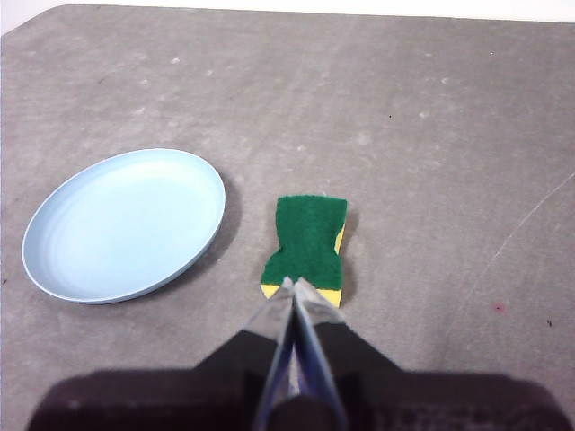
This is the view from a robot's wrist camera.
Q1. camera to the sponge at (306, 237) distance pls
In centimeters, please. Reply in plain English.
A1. The sponge at (306, 237) sits 35.2cm from the camera.

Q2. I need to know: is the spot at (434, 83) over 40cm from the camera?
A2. Yes

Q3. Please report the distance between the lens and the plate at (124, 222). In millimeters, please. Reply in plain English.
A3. The plate at (124, 222) sits 423mm from the camera.

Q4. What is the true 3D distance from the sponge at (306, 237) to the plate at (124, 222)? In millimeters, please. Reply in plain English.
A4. A straight line from the sponge at (306, 237) to the plate at (124, 222) would be 201mm long.

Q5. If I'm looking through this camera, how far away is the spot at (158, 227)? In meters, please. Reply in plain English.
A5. From where the picture was taken, the spot at (158, 227) is about 0.415m away.

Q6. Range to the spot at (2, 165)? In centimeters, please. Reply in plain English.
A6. The spot at (2, 165) is at a depth of 52.1cm.

